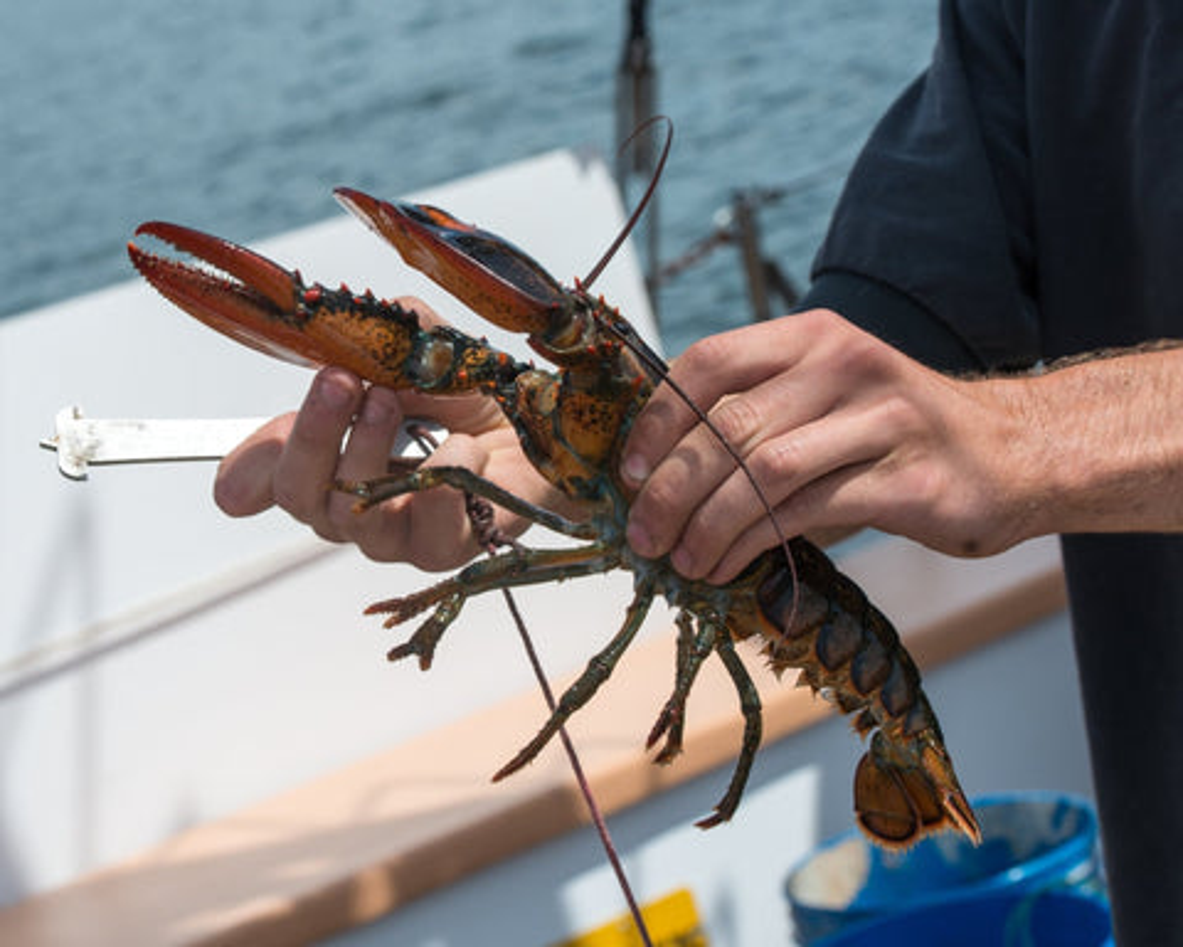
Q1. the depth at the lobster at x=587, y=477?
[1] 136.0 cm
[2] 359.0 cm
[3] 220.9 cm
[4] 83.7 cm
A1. [4] 83.7 cm

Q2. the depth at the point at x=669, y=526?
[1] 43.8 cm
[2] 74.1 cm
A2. [2] 74.1 cm

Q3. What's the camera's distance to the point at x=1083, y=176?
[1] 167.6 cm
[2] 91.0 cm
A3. [2] 91.0 cm

